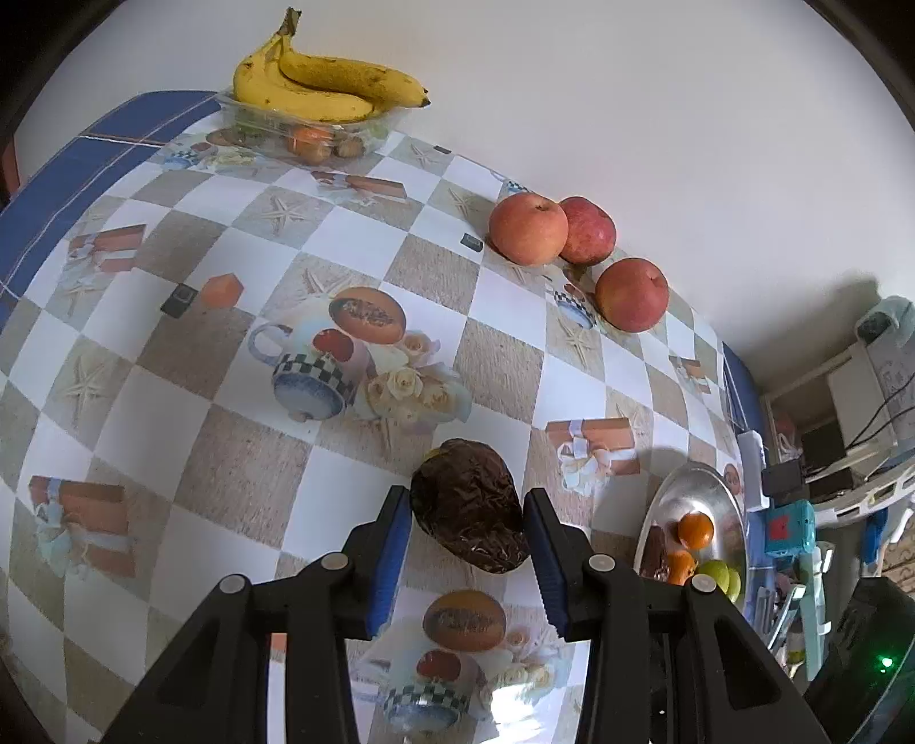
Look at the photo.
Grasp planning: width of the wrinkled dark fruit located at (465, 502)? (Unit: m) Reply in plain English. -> About 0.035 m.
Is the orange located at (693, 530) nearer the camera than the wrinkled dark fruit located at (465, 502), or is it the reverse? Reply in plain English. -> The wrinkled dark fruit, I think.
